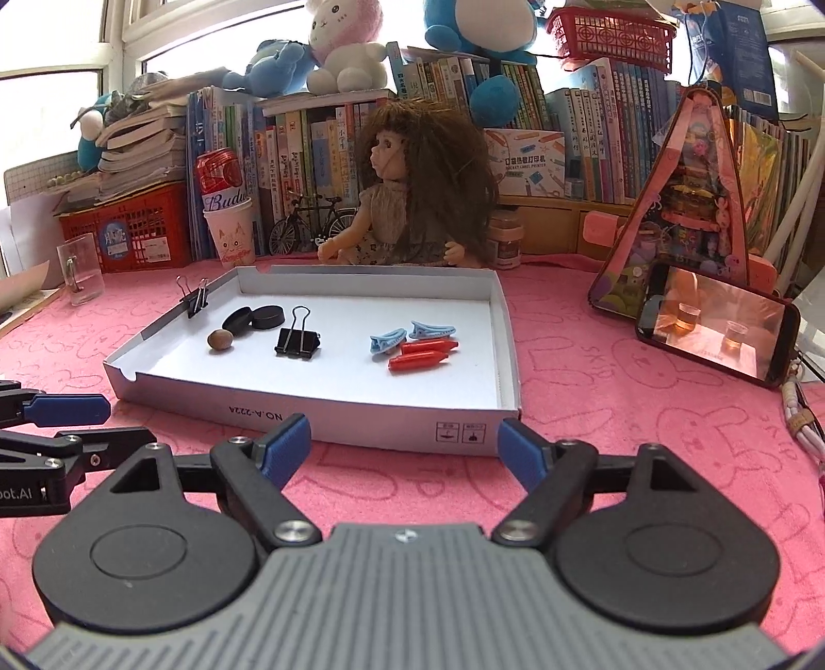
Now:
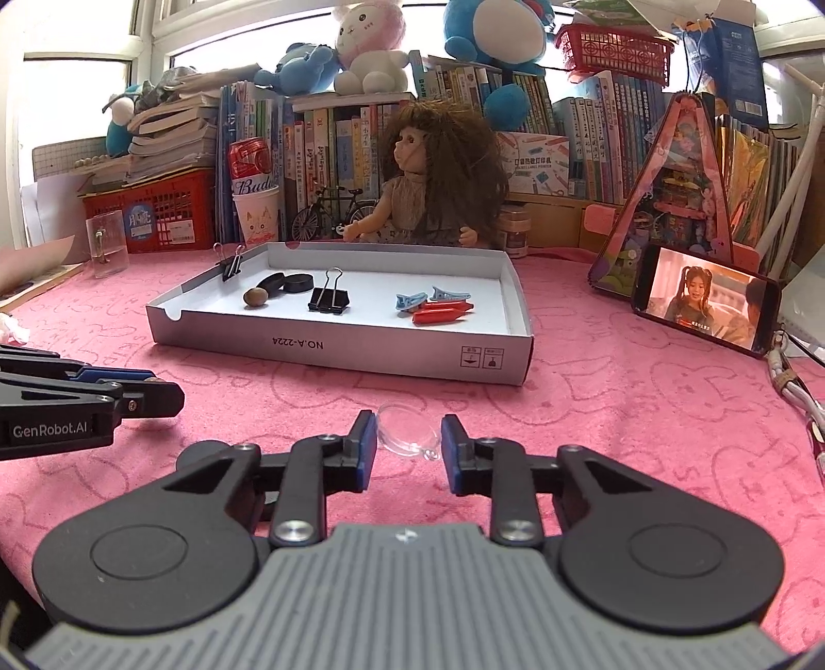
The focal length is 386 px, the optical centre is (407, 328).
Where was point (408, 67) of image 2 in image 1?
[386, 61]
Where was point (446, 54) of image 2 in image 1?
[427, 45]
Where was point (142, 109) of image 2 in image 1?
[112, 121]
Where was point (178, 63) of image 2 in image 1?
[150, 68]
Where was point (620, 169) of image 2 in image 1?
[620, 165]
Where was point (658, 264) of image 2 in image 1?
[666, 286]
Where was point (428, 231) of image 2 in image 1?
[411, 244]
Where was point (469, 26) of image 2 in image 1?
[451, 12]
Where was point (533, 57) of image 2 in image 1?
[523, 45]
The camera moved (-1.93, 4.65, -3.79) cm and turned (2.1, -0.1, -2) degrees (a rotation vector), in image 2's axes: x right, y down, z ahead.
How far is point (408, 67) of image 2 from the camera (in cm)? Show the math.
In image 1: (386, 61)
Lens distortion: too large to triangulate
Depth: about 57.0 cm
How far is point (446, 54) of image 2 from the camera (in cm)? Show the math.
In image 1: (427, 45)
Lens distortion: too large to triangulate
Depth: about 52.8 cm
